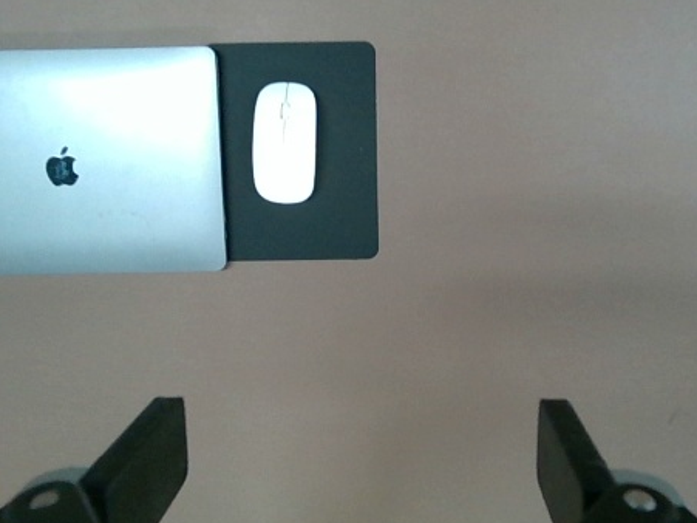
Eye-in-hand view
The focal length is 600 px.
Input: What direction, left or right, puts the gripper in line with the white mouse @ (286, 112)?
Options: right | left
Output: left
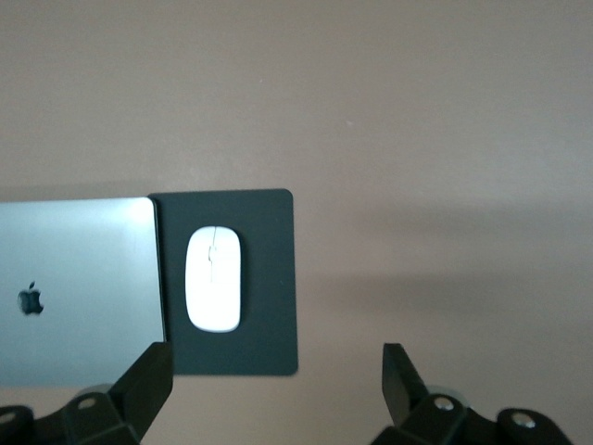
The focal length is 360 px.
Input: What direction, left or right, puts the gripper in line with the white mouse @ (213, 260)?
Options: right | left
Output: left
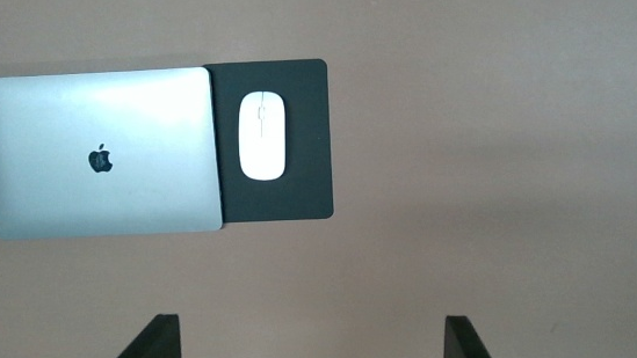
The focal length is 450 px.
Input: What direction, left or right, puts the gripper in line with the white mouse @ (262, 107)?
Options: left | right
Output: left
